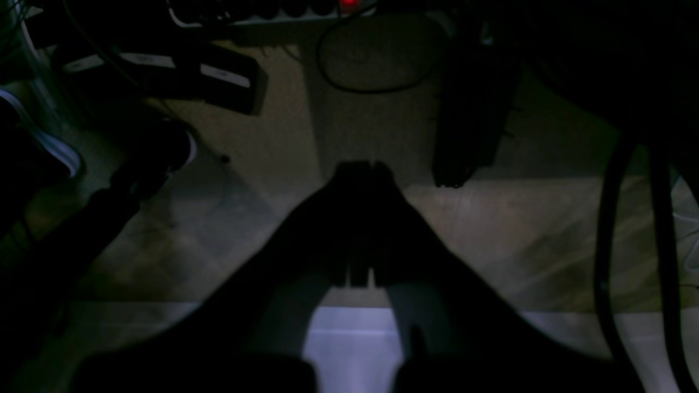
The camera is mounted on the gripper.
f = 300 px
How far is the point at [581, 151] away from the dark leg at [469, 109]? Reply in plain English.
I'd say 12.0 inches.
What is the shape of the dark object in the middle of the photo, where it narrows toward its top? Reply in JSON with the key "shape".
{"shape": "roughly triangular"}
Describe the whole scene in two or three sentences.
This is a dim view of a cluttered surface, with a large dark shape narrowing to a blunt tip in the middle. Black cables run down the right side and loop near the top, and various dark objects sit along the left and top edges. A small red glow shows near the top, and a paler strip runs along the bottom.
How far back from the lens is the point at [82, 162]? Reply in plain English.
Maybe 30.9 inches.
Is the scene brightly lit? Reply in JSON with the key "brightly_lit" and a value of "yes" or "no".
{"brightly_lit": "no"}
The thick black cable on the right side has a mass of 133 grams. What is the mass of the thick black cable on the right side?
The thick black cable on the right side has a mass of 133 grams.
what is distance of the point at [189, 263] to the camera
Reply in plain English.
41.1 inches from the camera.
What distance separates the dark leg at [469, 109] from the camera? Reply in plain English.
Roughly 22.9 inches.
